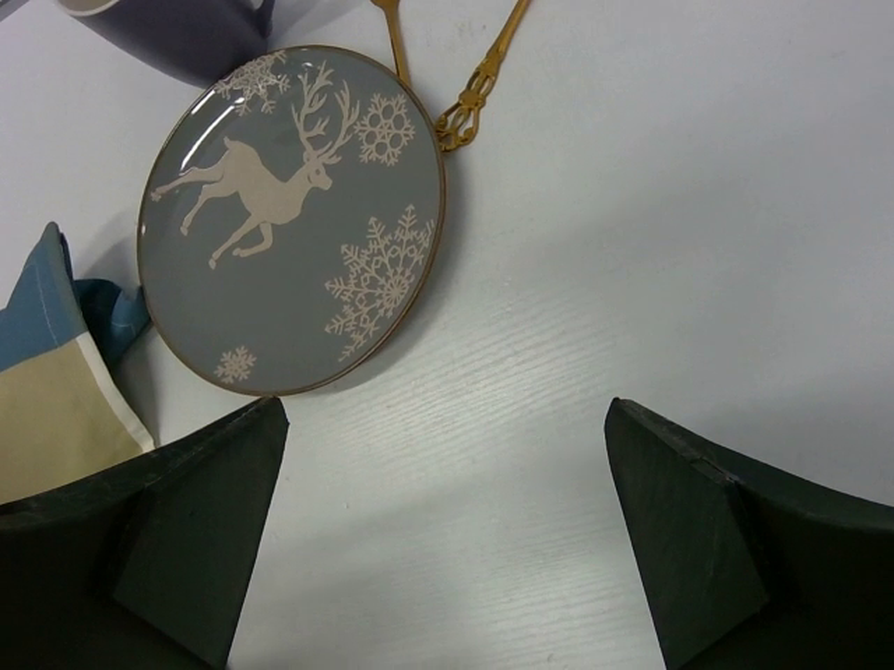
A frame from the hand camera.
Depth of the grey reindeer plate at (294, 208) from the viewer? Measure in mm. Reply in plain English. Measured from the camera, the grey reindeer plate at (294, 208) is 338 mm away.
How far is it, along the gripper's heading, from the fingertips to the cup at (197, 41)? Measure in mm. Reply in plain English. In the pointing direction, the distance still to close between the jaws and the cup at (197, 41) is 267 mm.
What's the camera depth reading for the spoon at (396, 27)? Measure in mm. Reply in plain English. The range from the camera to the spoon at (396, 27) is 333 mm.
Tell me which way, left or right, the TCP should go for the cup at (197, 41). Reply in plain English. To bring the tool in line with the cup at (197, 41), nudge it left.
